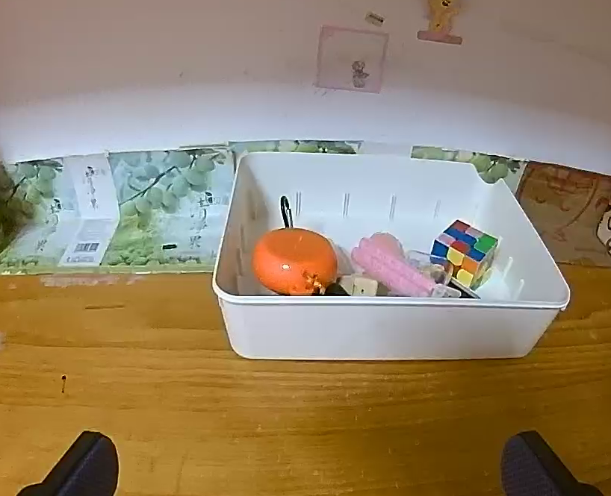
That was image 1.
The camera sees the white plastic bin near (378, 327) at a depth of 36.2 cm.
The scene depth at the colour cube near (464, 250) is 44.3 cm.
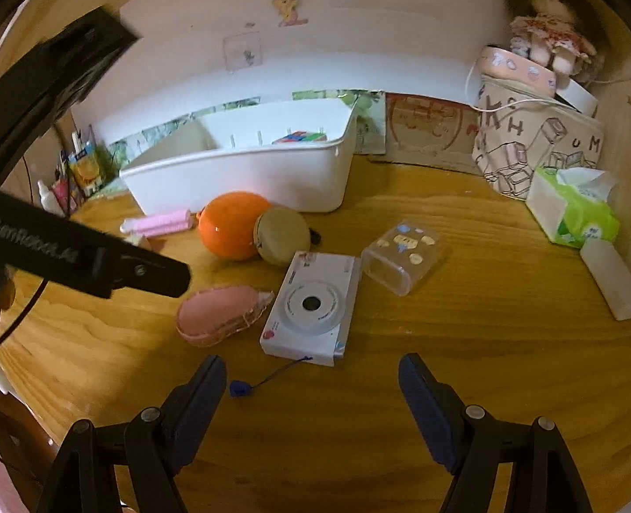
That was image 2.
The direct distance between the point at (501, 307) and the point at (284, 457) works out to 20.0 cm.
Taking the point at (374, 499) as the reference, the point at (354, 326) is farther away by 8.8 cm.
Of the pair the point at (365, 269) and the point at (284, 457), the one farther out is the point at (365, 269).
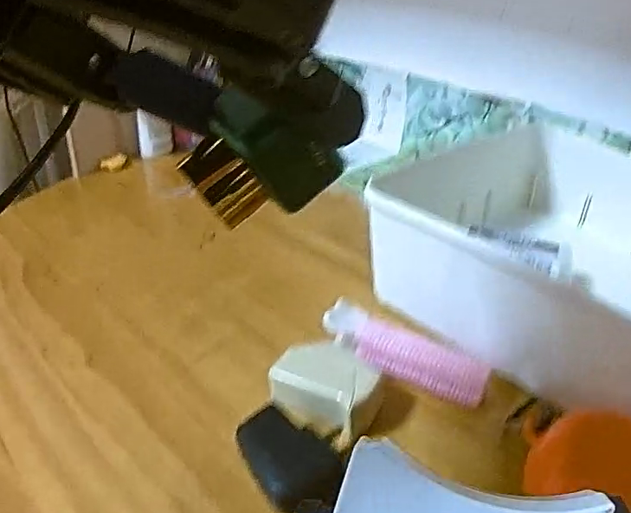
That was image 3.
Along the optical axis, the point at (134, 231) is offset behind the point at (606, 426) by 27.4 cm.
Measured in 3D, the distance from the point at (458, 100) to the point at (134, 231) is 33.6 cm.
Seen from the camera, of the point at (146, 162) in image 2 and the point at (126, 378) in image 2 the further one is the point at (146, 162) in image 2.
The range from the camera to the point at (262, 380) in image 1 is 37.7 cm.
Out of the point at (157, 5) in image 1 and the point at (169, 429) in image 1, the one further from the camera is the point at (157, 5) in image 1.
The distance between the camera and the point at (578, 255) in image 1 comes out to 53.9 cm.
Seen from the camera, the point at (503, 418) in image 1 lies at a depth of 35.0 cm.
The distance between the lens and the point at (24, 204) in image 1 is 53.8 cm.
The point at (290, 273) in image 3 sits 40.5 cm from the camera.
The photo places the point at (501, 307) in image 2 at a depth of 18.5 cm.
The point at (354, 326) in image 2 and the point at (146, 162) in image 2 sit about 38.2 cm from each other.
